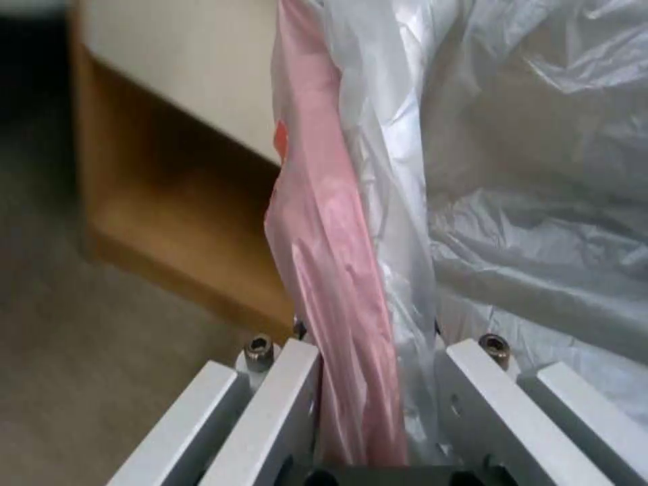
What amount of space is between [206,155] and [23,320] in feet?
1.099

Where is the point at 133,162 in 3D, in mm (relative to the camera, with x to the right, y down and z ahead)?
(-301, -95, 517)

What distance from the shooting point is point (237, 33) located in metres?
0.299

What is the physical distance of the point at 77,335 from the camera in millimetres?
450

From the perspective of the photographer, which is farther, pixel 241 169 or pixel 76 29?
pixel 241 169

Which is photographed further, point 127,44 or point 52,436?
point 52,436

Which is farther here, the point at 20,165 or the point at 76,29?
the point at 20,165

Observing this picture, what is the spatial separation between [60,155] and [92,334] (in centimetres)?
26.7

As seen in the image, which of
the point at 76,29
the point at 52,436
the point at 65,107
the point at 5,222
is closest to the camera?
the point at 76,29

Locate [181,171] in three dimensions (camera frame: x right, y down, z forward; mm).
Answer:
(-254, -95, 585)

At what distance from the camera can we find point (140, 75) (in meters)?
0.337

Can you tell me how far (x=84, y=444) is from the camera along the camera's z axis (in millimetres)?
401

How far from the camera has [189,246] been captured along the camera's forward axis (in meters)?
0.521

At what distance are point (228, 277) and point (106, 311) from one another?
17.7 centimetres

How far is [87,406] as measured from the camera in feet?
1.376

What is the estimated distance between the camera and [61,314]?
453 mm

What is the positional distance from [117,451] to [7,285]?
230mm

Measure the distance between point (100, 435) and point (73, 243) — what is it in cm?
23.0

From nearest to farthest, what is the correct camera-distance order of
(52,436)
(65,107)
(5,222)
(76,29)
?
(76,29) < (52,436) < (5,222) < (65,107)

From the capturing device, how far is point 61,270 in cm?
47.8

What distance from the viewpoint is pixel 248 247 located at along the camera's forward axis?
0.568 metres

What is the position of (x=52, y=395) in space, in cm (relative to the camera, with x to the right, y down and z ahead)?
(-34.2, 14.5, 40.9)

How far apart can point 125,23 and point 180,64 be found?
0.056 m
